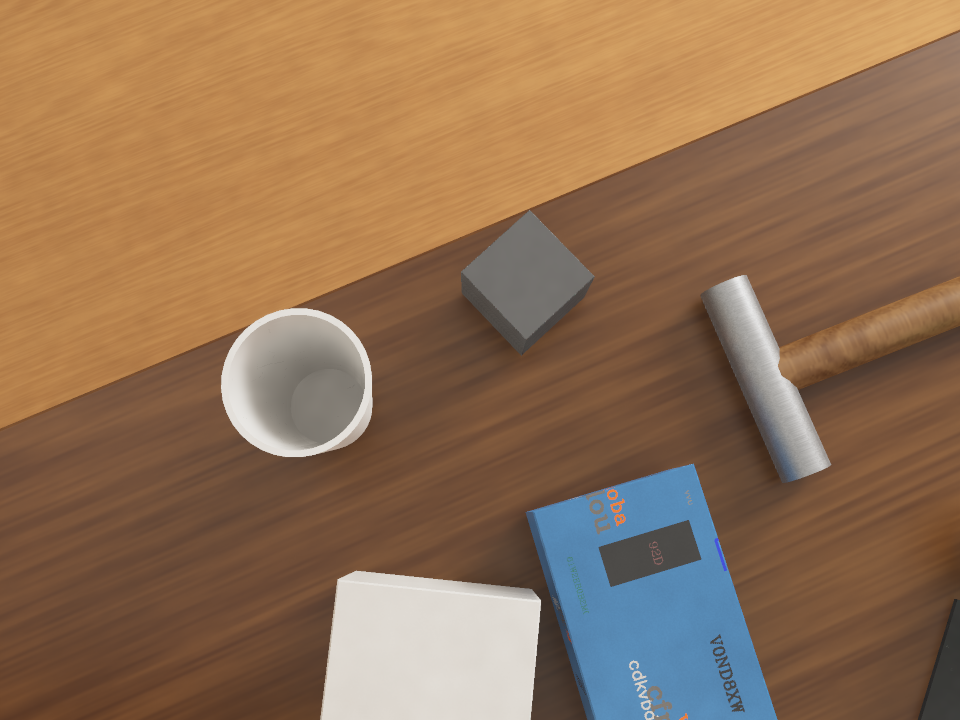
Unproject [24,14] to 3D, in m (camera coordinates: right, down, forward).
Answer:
(-0.647, -0.490, 1.370)

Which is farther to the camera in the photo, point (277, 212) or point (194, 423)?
point (277, 212)

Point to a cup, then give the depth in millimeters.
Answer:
(298, 384), 526 millimeters

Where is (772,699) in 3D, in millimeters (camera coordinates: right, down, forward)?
(153, 178, 506)

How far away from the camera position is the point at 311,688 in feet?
1.656

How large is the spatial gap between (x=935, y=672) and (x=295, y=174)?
3.455 feet

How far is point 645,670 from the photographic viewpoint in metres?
0.447

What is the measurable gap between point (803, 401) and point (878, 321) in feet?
0.190

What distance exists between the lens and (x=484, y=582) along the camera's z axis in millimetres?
514

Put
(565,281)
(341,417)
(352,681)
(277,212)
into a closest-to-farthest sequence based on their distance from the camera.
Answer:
(352,681) → (565,281) → (341,417) → (277,212)

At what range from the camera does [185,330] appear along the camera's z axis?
129.9 centimetres

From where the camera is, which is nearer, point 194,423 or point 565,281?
point 565,281

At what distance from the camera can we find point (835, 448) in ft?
1.729

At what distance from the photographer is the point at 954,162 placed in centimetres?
55.4

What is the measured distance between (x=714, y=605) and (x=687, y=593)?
14mm

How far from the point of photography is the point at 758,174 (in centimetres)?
55.2

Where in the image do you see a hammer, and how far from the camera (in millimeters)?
(813, 359), 509 millimeters

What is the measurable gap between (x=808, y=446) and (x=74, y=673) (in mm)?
401

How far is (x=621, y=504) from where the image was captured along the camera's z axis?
0.459 meters
